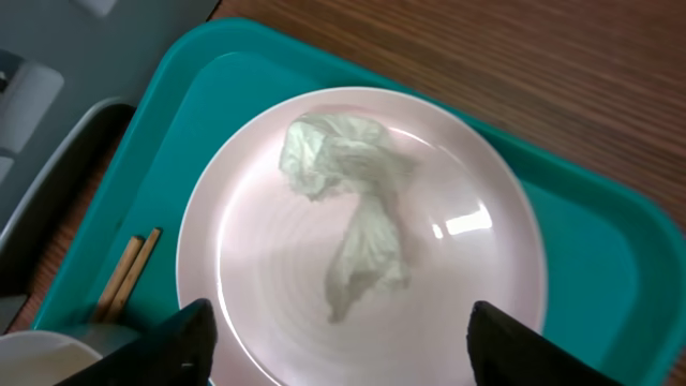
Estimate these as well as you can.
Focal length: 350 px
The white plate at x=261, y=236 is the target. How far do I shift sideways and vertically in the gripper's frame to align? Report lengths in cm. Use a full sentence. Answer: In the end effector's frame, pointing the fingers straight at the white plate at x=261, y=236 calls for a shift of 4.6 centimeters to the left and 3.5 centimeters down.
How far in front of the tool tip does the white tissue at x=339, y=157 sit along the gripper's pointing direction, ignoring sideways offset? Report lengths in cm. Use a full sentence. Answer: Measured along the approach axis, the fingertips are short of the white tissue by 10.3 centimeters.
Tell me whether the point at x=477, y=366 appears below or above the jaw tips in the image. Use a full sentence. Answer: In the image, the point at x=477, y=366 is below the jaw tips.
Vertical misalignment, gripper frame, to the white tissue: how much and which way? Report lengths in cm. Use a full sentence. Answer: In the tool frame, the up-or-down offset from the tool line to the white tissue is 1.1 centimeters up.
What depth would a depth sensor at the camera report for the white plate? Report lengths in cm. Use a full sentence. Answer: From the viewpoint of this photo, the white plate is 19.9 centimeters away.
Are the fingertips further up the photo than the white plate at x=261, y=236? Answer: No.
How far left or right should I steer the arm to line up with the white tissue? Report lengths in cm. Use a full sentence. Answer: Lining my fingers up with the white tissue takes a sideways move of 0.1 centimeters to the left.
